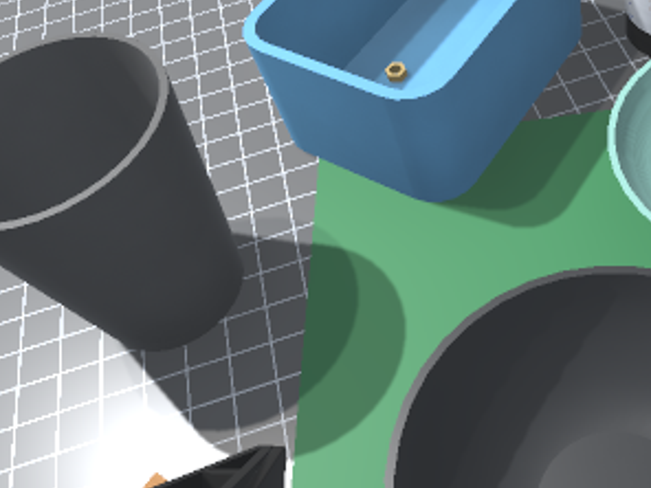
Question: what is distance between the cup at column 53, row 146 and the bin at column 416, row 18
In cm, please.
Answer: 19.8

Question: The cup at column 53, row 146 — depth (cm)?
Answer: 35.0

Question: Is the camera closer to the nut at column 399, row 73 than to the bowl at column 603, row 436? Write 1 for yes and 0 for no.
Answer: 0

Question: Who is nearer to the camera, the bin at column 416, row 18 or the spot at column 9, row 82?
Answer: spot at column 9, row 82

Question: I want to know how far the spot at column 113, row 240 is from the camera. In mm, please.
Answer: 289

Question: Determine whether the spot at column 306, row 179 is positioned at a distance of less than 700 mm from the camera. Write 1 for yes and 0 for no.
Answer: 1

